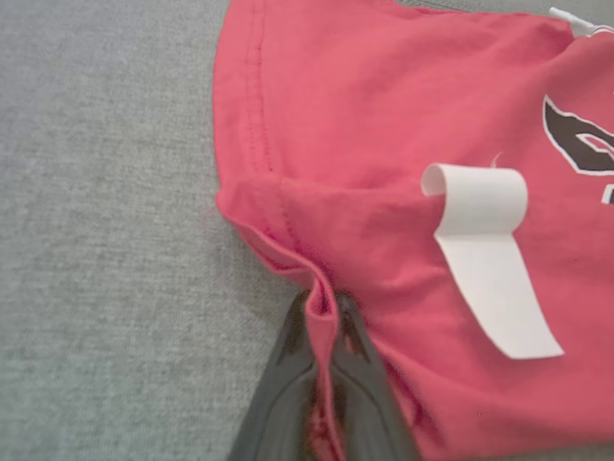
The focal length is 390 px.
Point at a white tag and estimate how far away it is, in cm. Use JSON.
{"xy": [486, 263], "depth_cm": 10.5}
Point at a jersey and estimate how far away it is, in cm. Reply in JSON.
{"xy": [370, 125], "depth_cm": 14.2}
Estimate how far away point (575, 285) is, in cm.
11.2
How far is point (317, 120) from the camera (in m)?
0.136
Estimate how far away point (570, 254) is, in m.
0.114
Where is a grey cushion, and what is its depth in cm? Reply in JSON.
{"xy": [8, 248], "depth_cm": 9.1}
